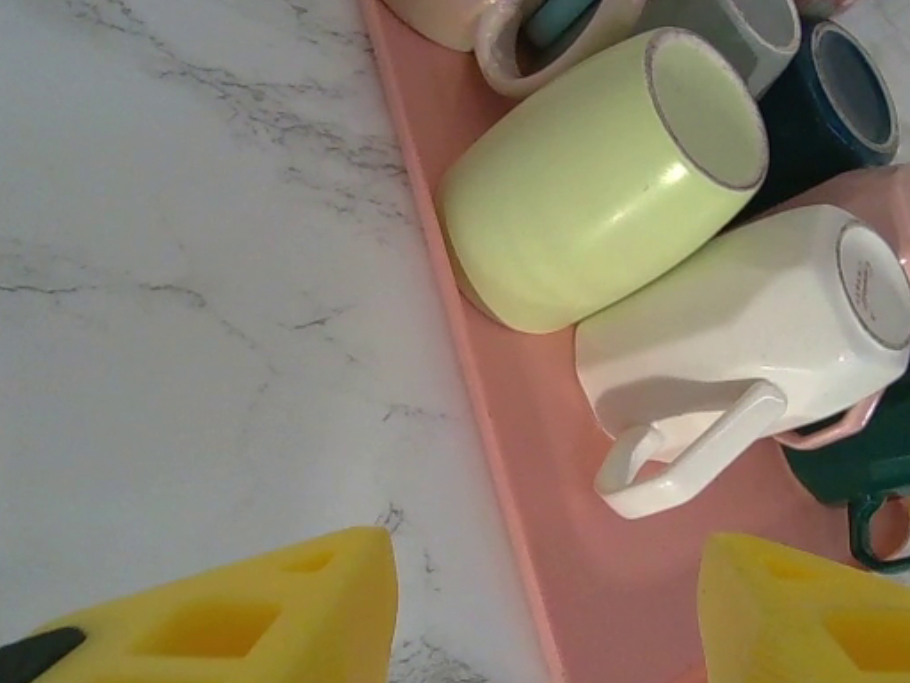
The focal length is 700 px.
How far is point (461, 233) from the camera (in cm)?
25.4
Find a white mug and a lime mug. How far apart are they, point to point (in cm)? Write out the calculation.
White mug: pixel (742, 344), depth ≈ 23.1 cm
Lime mug: pixel (590, 192), depth ≈ 21.5 cm
Gap across the image ≈ 6.9 cm
Depth gap = 23.1 - 21.5 = 1.6 cm
Total distance = sqrt(gap across the image^2 + depth gap^2) = sqrt(6.9^2 + 1.6^2) = 7.1 cm
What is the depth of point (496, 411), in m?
0.26
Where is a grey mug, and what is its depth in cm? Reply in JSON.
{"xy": [734, 6], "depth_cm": 24.6}
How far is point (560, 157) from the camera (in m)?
0.22
